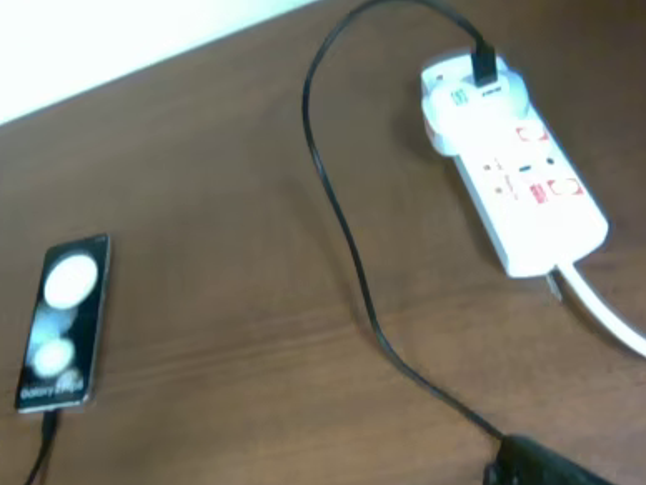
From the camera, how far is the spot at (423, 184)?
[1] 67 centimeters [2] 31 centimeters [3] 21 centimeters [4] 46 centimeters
[4] 46 centimeters

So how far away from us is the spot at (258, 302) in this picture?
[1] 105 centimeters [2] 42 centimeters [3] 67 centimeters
[2] 42 centimeters

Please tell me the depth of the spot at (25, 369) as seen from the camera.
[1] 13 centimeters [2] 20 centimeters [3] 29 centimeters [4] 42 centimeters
[4] 42 centimeters

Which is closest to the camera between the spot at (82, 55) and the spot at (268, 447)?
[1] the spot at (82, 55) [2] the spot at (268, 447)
[2] the spot at (268, 447)

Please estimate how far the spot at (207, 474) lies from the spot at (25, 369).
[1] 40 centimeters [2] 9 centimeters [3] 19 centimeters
[3] 19 centimeters

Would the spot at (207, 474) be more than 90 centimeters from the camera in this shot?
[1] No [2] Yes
[1] No

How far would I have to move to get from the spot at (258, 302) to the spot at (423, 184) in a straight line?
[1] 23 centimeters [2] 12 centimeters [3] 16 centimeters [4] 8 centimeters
[3] 16 centimeters

